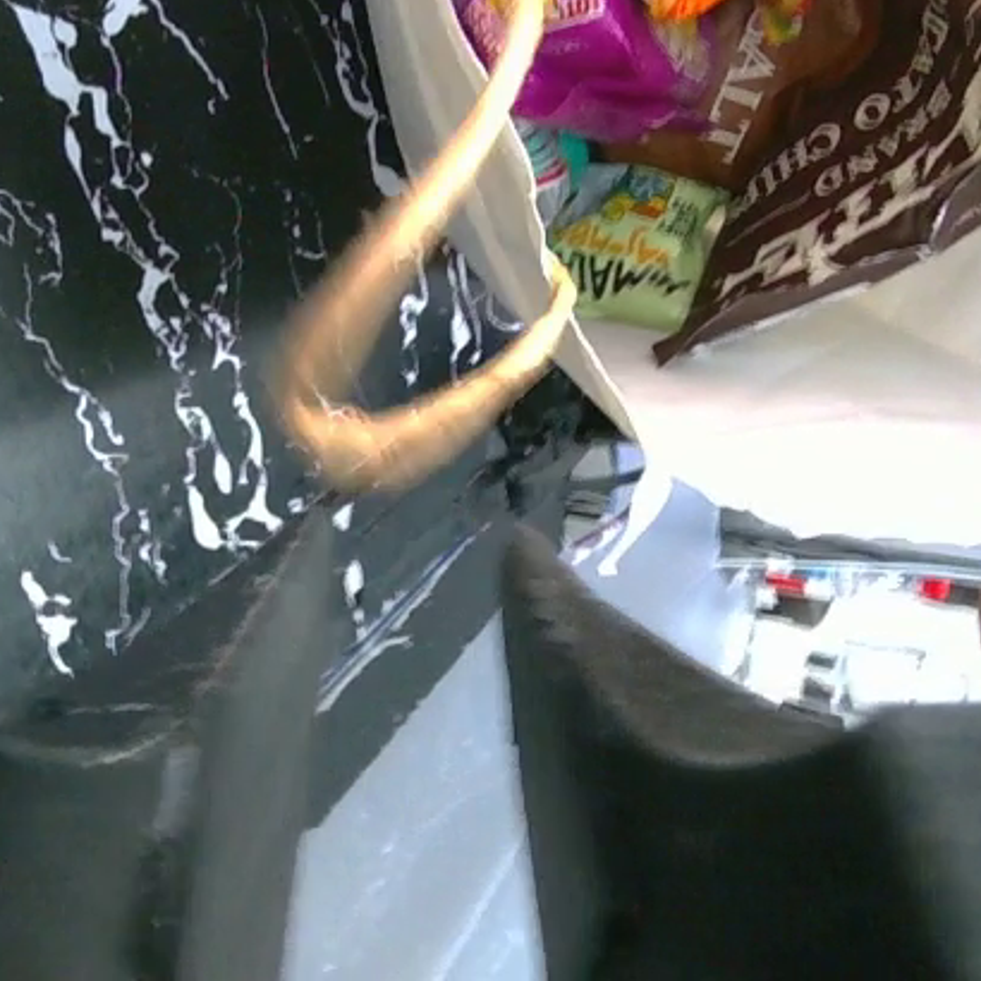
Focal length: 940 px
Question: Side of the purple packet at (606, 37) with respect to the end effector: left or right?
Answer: right

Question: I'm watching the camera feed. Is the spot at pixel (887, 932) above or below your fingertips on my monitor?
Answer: below

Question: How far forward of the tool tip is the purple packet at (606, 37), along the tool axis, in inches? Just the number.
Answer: 9.3

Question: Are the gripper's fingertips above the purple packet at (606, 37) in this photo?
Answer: no

